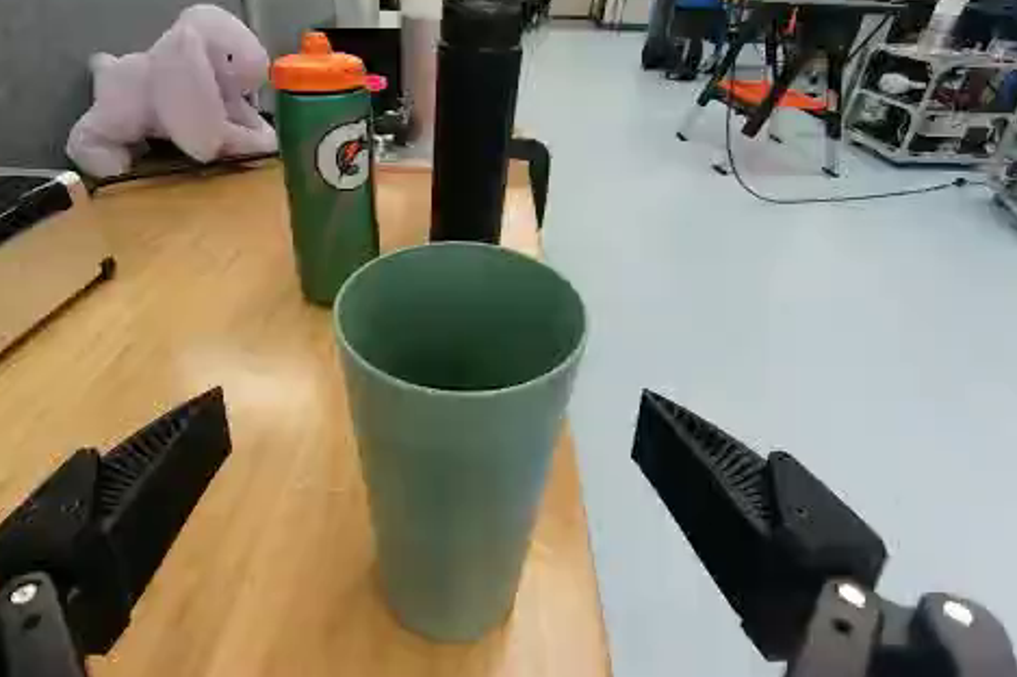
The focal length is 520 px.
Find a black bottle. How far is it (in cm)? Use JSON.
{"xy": [475, 122], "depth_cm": 45.9}
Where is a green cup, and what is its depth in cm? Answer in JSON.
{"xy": [460, 448], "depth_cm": 15.5}
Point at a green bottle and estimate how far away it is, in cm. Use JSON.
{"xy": [328, 187], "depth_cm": 41.2}
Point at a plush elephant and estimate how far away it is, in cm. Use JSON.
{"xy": [181, 92], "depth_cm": 65.6}
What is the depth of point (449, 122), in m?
0.467
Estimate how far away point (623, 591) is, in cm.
89.2
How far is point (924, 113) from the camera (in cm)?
269.2
